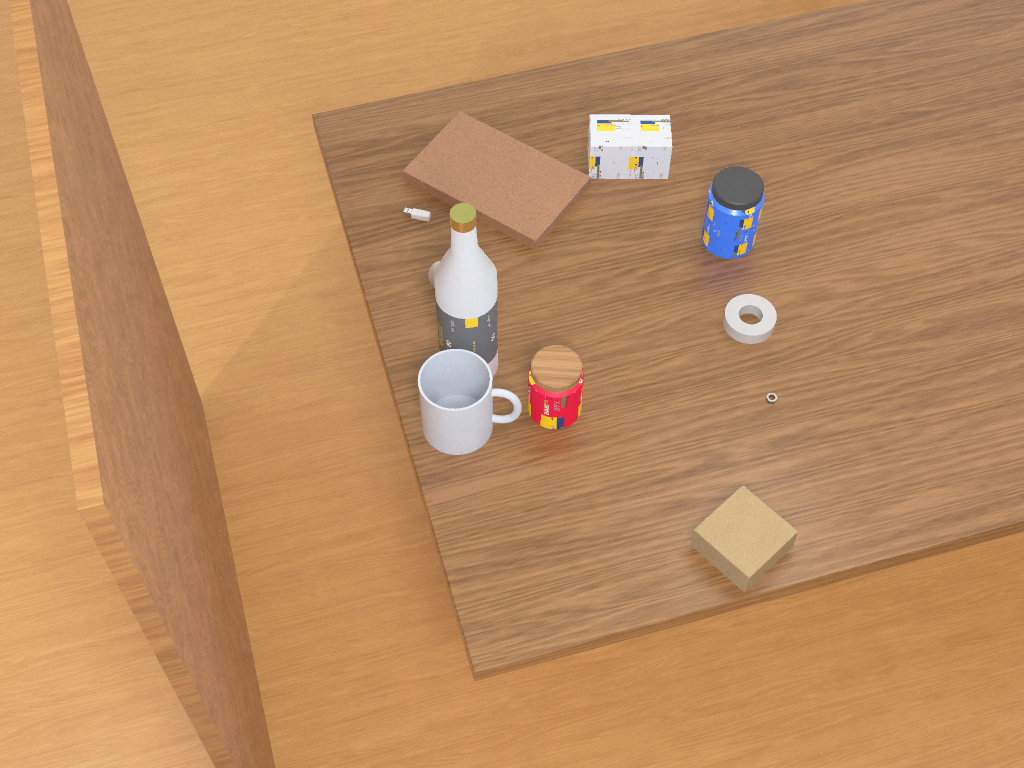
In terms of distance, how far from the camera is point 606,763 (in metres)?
2.258

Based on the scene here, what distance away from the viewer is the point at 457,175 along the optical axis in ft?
6.574

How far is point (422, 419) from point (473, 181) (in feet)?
1.349

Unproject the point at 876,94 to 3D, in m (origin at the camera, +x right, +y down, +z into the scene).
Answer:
(0.547, -0.435, 2.122)

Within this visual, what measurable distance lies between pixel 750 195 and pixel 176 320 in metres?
1.313

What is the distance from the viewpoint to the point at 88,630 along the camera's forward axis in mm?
2383

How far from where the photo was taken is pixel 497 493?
68.64 inches

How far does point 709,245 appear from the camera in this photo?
6.356 ft

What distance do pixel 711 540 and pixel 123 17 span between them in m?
2.163

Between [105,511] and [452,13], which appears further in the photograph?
[452,13]

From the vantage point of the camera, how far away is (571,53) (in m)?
3.147

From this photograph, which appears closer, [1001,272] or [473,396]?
[473,396]

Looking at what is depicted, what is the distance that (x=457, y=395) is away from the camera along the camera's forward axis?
181.8 centimetres

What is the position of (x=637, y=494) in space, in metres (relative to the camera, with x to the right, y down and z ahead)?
(0.155, 0.136, 1.743)

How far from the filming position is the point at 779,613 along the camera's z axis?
240.1 cm

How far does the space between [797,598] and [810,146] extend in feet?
2.619

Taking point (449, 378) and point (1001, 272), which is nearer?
point (449, 378)
